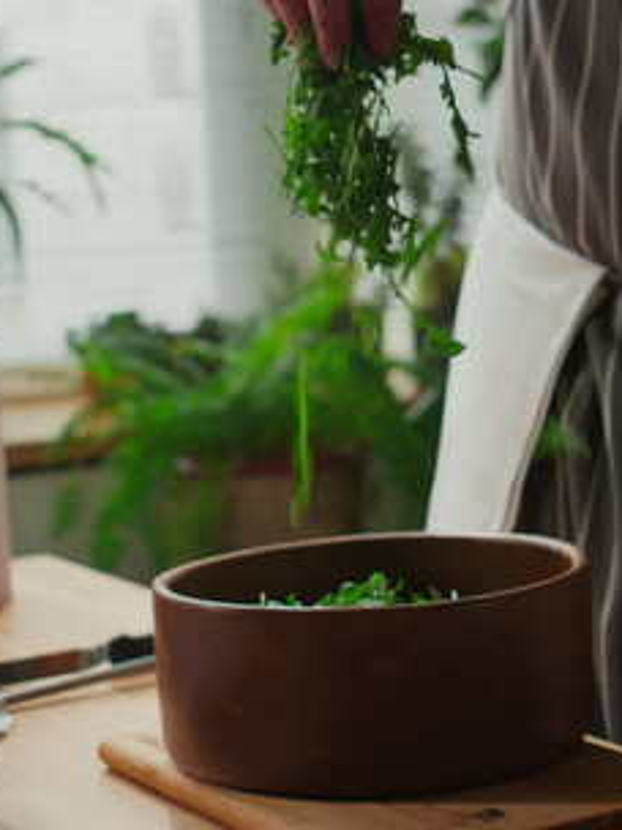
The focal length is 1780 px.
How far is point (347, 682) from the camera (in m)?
0.91
